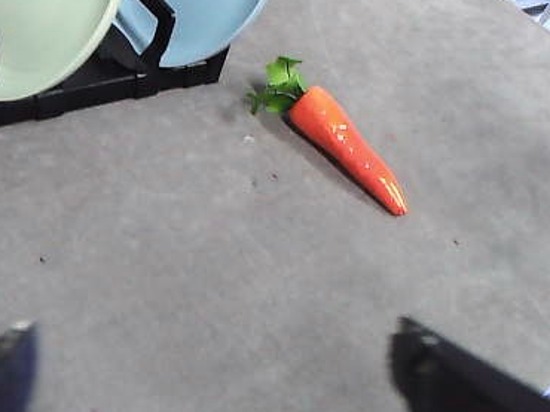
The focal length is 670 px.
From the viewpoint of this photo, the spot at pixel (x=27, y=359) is 121 millimeters away.
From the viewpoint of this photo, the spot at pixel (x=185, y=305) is 441 millimeters away.
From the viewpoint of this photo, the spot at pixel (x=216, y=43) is 560 millimeters away.
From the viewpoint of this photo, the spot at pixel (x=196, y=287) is 455 millimeters away.
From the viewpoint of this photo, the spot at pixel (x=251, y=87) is 652 millimeters away.
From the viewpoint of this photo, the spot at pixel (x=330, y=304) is 489 millimeters away.
